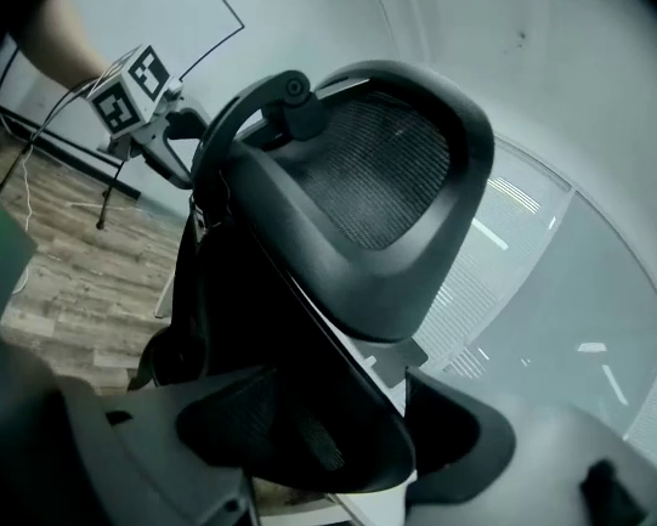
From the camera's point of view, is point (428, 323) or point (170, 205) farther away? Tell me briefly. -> The more distant is point (170, 205).
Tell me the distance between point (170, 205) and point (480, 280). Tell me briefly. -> Close to 270.5 cm.
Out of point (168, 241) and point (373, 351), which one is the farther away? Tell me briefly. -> The farther one is point (168, 241).
